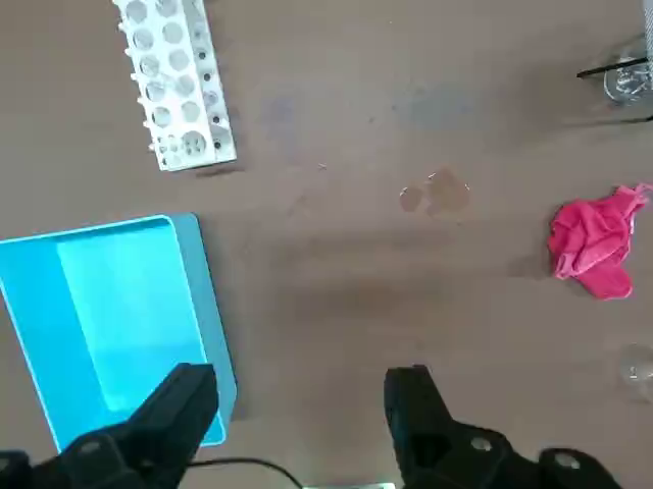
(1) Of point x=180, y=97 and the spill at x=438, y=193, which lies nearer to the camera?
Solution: That's point x=180, y=97.
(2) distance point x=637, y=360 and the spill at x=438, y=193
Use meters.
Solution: About 0.408 meters.
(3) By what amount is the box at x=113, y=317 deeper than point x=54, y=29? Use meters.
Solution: I'd say 0.087 meters.
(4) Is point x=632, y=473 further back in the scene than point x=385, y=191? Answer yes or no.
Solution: Yes.
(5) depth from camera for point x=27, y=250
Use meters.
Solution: About 0.539 meters.
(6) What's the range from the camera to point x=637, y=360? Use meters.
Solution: Maybe 0.600 meters.
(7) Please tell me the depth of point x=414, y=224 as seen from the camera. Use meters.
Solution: 0.566 meters, roughly.
